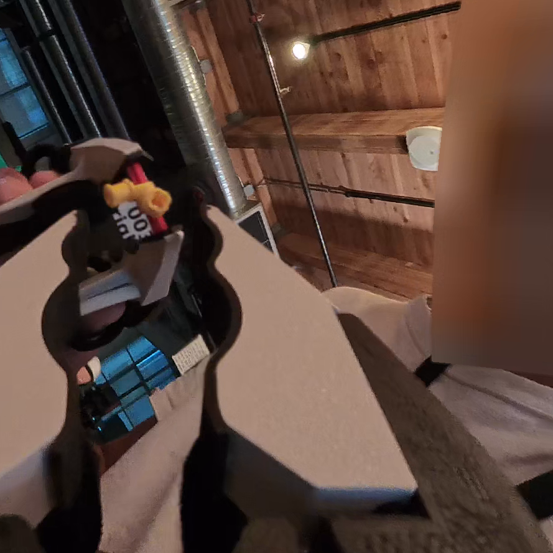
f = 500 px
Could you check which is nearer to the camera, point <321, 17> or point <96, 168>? point <96, 168>
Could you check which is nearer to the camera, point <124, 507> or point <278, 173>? point <124, 507>
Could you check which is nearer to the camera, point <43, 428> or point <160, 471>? point <43, 428>
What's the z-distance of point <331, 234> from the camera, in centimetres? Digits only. 471.7
